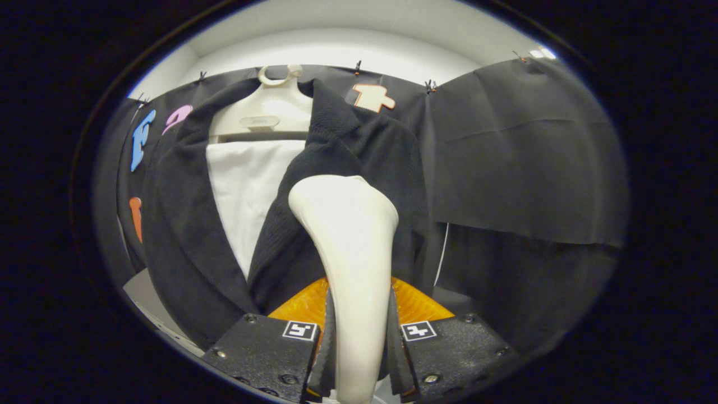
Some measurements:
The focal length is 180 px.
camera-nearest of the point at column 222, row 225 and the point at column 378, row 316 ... The point at column 378, row 316.
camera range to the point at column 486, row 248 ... 57 cm.
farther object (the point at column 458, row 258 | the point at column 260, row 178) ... The point at column 458, row 258.
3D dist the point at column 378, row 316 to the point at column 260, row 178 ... 17 cm.
